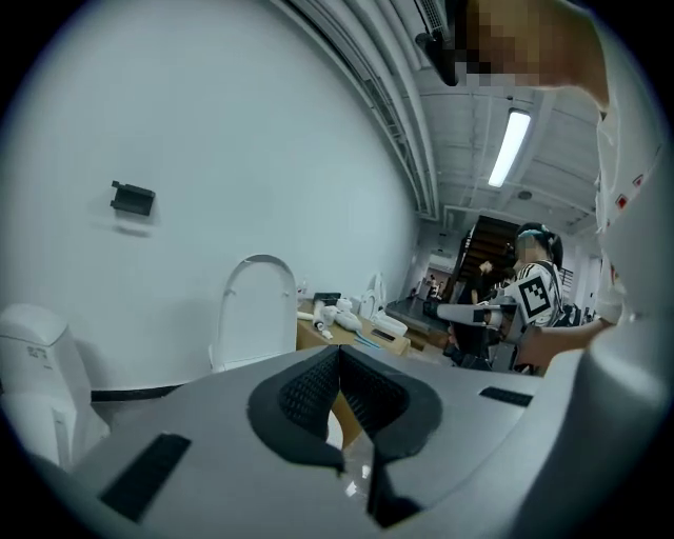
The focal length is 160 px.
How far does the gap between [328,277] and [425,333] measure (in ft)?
7.507

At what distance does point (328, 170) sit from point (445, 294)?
4.295 metres

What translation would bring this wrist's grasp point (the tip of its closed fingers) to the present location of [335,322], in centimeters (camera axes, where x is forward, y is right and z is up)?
(86.5, -0.7, -28.1)

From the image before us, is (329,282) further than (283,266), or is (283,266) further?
(329,282)

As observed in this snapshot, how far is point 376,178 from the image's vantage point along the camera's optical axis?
59.95 inches

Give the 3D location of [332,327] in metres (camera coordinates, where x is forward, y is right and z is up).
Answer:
(0.898, -0.018, -0.340)

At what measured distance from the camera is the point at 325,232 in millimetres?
1186

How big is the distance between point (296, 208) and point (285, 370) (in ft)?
3.231

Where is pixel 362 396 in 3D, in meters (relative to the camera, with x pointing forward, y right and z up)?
(0.081, 0.017, -0.077)

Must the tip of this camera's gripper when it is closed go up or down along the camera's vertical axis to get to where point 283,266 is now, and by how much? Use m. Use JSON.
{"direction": "up", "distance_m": 0.067}

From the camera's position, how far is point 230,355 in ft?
1.818

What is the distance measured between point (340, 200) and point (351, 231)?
0.309 metres

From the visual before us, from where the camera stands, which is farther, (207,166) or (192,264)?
(192,264)

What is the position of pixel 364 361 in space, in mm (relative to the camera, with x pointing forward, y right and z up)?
(86, 17, -54)

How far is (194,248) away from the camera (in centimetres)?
57.5

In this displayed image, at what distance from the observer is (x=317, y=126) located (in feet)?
2.744

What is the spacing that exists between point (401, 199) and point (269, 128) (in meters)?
2.060

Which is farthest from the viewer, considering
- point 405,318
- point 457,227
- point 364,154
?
point 457,227

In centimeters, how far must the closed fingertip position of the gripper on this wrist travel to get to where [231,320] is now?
63.9

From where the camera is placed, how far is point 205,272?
0.640 m

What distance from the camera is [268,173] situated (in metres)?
0.729

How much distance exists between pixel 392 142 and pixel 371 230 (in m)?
1.003

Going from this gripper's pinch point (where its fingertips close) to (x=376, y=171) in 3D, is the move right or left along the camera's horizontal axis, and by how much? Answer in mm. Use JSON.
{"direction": "right", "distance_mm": 424}

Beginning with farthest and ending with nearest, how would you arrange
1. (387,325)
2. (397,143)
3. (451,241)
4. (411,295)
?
(411,295)
(451,241)
(387,325)
(397,143)

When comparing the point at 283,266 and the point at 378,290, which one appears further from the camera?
the point at 378,290

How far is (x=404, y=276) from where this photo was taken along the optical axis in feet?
11.312

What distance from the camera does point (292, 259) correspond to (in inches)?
40.31
